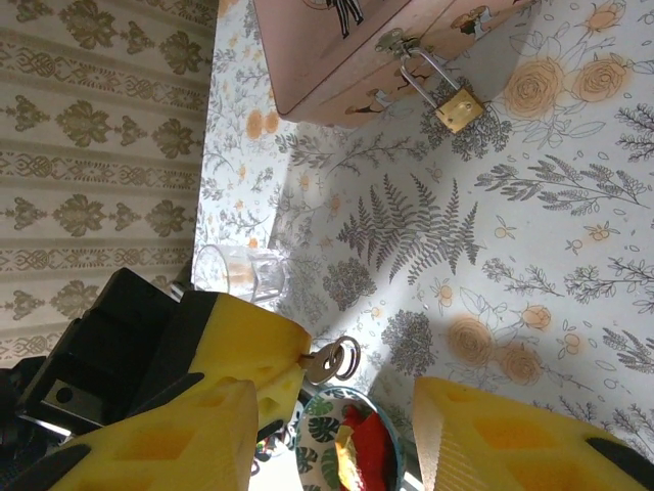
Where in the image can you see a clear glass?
(236,270)

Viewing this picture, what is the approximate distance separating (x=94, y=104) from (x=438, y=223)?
55.9 centimetres

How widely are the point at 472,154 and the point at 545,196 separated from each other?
2.57 inches

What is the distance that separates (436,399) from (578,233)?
0.237 meters

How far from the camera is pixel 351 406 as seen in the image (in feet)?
1.272

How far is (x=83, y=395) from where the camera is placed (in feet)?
0.529

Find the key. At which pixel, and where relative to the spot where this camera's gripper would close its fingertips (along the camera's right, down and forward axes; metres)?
(327,358), offset (-0.002, 0.003, 0.042)

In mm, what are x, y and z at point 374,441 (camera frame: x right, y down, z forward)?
(37, 163, 329)

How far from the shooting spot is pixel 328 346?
0.449 ft

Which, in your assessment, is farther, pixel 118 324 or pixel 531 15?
pixel 531 15

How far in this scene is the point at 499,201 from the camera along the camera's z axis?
11.81 inches

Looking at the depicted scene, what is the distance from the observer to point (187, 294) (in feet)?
0.592

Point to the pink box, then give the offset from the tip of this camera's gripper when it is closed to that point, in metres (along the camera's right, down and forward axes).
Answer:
(347, 52), offset (0.012, -0.178, 0.201)

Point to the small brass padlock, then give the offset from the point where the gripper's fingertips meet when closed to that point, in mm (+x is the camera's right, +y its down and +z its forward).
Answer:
(459, 107), offset (97, -139, 207)

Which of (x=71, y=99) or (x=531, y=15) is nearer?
(x=531, y=15)

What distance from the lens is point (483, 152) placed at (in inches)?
12.13

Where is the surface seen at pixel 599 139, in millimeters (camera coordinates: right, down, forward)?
(172, -67, 252)

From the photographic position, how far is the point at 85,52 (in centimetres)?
57.9

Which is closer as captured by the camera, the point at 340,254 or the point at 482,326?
the point at 482,326

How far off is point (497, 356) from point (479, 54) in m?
0.233

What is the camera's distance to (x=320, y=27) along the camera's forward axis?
0.316 metres
